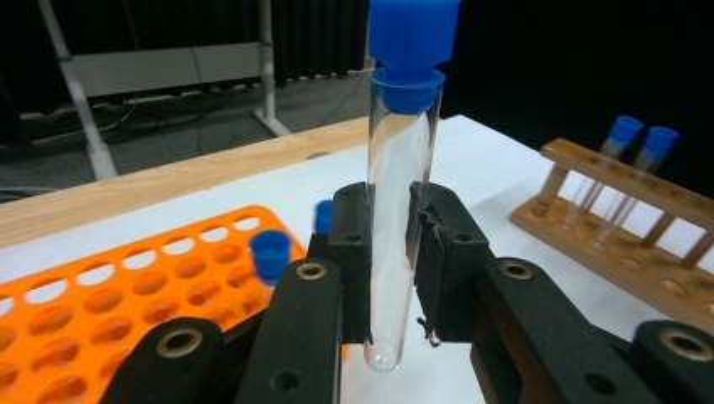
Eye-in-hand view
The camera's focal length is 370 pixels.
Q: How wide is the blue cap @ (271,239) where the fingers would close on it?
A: 1.3 centimetres.
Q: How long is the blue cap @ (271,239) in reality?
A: 2.1 centimetres.
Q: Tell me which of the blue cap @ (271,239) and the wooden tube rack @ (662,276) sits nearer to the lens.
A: The blue cap.
